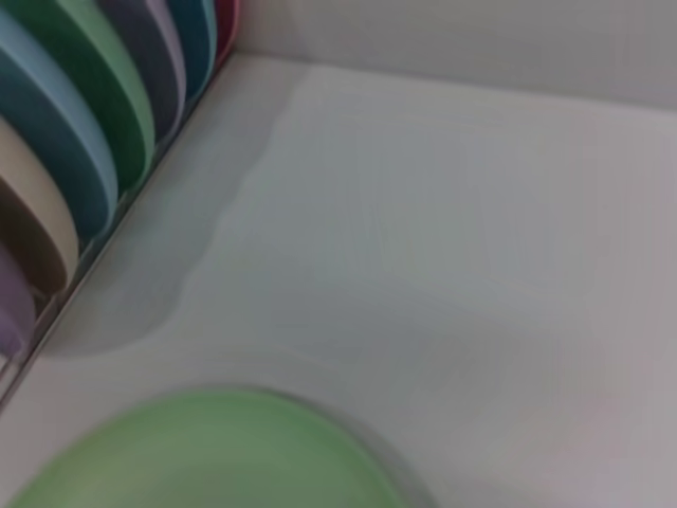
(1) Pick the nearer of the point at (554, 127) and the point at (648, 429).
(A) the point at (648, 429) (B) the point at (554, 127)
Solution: A
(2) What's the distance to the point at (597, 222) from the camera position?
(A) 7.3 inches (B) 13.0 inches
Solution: B
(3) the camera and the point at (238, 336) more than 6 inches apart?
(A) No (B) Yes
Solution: B
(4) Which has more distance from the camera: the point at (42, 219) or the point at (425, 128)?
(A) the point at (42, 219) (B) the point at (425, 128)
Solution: B
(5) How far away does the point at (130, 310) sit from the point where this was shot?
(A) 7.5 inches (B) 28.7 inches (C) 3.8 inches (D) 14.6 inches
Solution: D
